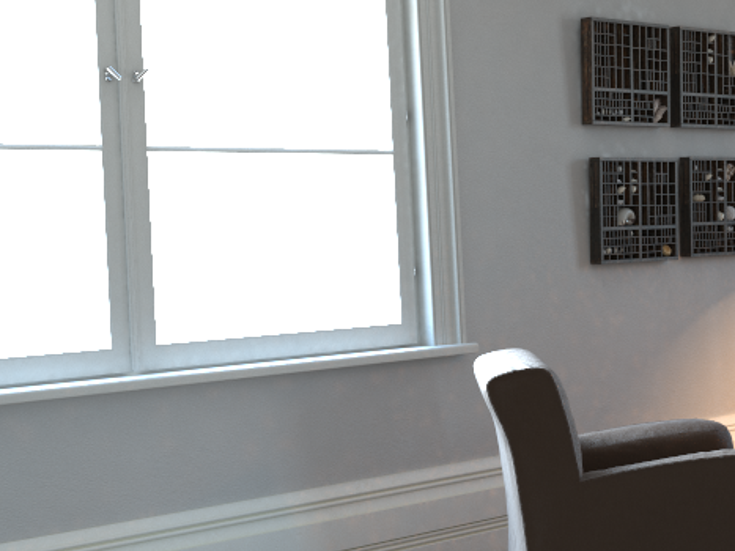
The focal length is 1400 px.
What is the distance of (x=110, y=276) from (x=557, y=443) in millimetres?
1457

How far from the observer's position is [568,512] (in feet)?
11.5

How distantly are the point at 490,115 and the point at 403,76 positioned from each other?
40 cm

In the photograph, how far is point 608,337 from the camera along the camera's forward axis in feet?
17.9

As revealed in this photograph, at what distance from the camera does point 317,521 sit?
14.8 feet

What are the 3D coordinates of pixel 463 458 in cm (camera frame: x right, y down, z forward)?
(34, 65, 497)

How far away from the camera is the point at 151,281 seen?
425 centimetres

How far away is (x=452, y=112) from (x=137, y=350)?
1.46 meters

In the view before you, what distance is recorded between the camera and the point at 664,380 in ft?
18.6

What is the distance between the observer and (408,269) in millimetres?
4885

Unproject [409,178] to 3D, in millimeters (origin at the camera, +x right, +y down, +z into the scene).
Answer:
(151, -343, 4927)

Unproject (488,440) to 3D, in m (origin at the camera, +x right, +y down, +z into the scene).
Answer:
(0.44, 0.59, 5.05)

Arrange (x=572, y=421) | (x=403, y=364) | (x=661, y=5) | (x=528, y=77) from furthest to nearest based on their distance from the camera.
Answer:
(x=661, y=5) → (x=528, y=77) → (x=403, y=364) → (x=572, y=421)

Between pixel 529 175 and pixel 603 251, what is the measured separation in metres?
0.45

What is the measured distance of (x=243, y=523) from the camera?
4361 millimetres

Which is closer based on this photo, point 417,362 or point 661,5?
point 417,362

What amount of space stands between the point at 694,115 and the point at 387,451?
2058mm

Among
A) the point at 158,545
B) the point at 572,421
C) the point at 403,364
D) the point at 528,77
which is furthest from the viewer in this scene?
the point at 528,77

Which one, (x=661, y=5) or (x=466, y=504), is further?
(x=661, y=5)

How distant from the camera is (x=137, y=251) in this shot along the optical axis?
13.8ft

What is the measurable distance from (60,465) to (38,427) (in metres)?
0.13

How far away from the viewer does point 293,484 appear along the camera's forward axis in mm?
4510

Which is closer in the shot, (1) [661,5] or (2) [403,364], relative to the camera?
(2) [403,364]
